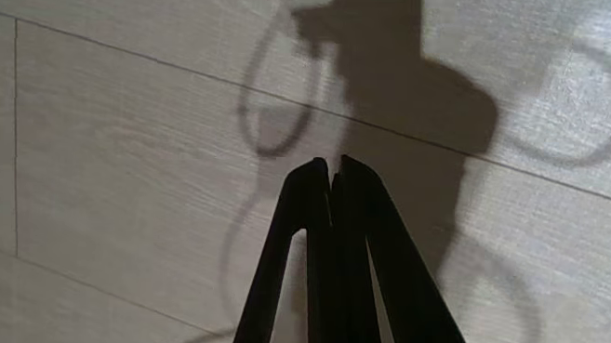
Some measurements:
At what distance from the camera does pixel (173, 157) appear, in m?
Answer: About 0.403 metres.
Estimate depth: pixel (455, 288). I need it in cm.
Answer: It's roughly 38.2 centimetres from the lens.
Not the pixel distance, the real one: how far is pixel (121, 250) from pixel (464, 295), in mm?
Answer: About 248 millimetres apart.
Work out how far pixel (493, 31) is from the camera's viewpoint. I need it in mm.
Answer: Somewhere near 322 millimetres.
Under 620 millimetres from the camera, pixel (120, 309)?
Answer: yes
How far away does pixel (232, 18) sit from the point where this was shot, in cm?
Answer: The camera is 35.8 centimetres from pixel (232, 18).
